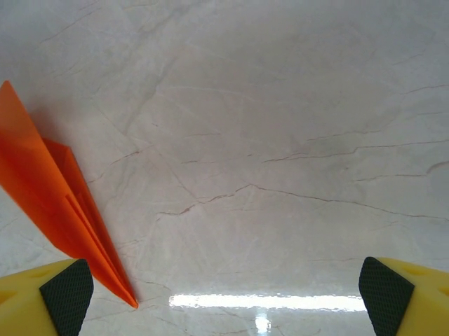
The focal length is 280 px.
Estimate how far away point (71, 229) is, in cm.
20.2
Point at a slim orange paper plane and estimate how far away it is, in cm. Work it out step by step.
Pixel: (41, 175)
Edges: (35, 225), (85, 182)
Span in the image = √((85 - 35)² + (225 - 182)²) = 66 px
True span ≈ 5.3 cm
Depth = focal length · true span / span in the image = 280 · 5.3 / 66 = 22.5 cm
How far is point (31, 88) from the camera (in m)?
0.225
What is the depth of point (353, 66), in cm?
14.5
